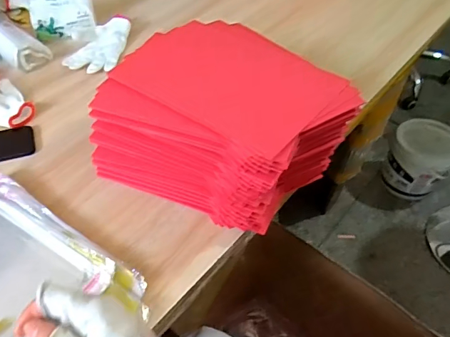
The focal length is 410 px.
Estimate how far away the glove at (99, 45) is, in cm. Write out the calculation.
Edge pixels: (74, 70), (126, 17)
Actual span ≈ 16.8 cm
Span in the image = √((126 − 74)² + (70 − 17)²) = 74 px
Distance from the camera = focal length × actual span ÷ span in the image = 410 × 16.8 ÷ 74 = 93.1 cm
